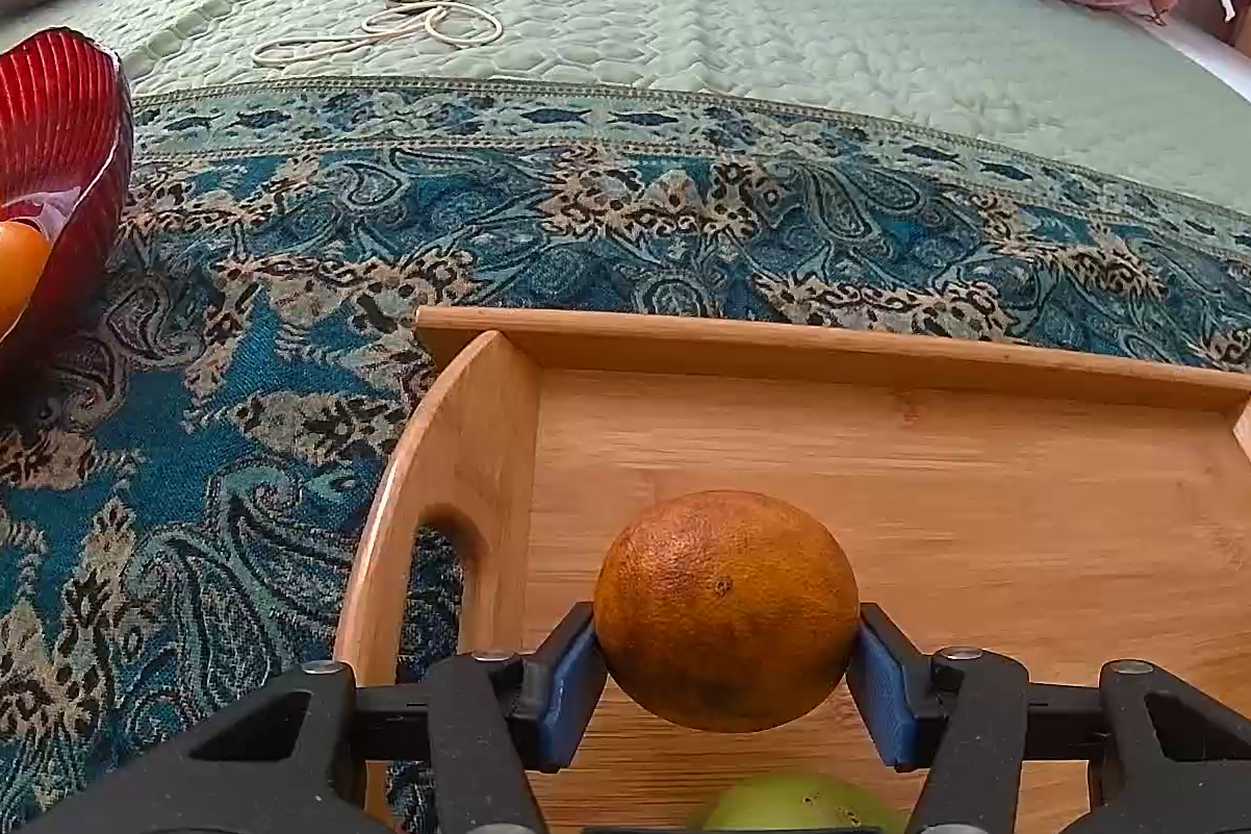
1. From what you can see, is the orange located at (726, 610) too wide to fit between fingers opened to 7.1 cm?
no
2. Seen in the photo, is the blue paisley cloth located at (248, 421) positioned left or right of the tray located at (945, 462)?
left
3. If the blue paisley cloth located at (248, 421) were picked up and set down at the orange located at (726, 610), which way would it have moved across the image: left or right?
right
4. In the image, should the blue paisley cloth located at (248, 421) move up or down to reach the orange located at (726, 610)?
down
